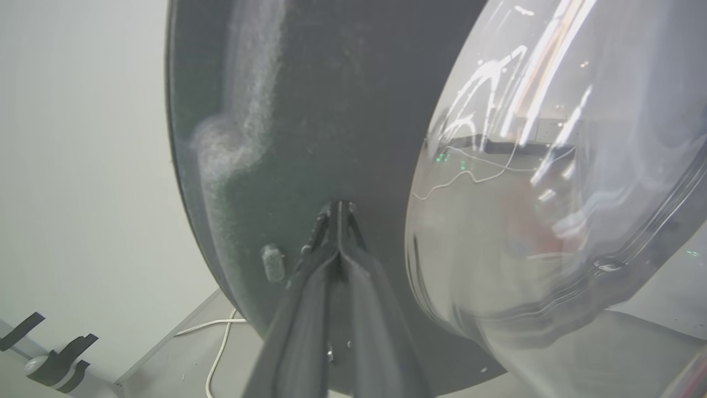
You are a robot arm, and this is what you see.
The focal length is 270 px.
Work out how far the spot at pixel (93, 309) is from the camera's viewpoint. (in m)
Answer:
0.492 m
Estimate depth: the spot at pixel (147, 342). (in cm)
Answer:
63.0 cm
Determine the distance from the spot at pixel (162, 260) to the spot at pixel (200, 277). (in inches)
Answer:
5.9 in
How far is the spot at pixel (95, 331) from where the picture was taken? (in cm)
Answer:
50.3 cm
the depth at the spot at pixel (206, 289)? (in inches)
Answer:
30.2 in
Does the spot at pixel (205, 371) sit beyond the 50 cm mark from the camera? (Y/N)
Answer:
Y
